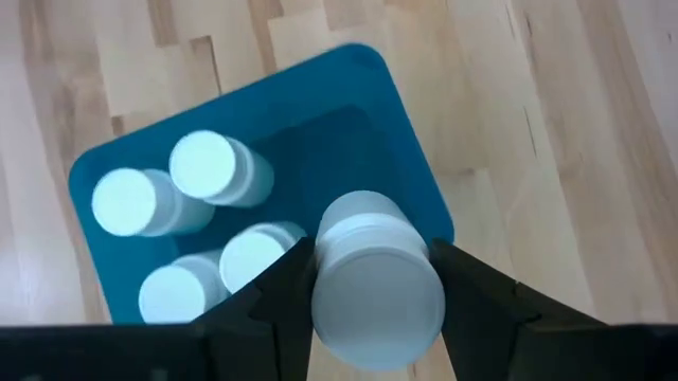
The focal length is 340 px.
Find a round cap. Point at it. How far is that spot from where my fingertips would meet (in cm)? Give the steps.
Where the fingertips would meet: at (373, 253), depth ≈ 11.0 cm
Round cap: at (123, 197), depth ≈ 17.8 cm
Forward = object depth − fingertip depth = 17.8 − 11.0 = 6.8 cm
Right of the fingertips ≈ -12.5 cm
Down from the fingertips ≈ -1.7 cm
Straight-line distance = √(forward² + right² + down²) = √(6.8² + (-12.5)² + (-1.7)²) = 14.3 cm
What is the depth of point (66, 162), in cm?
25.7
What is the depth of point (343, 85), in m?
0.232
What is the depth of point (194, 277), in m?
0.174
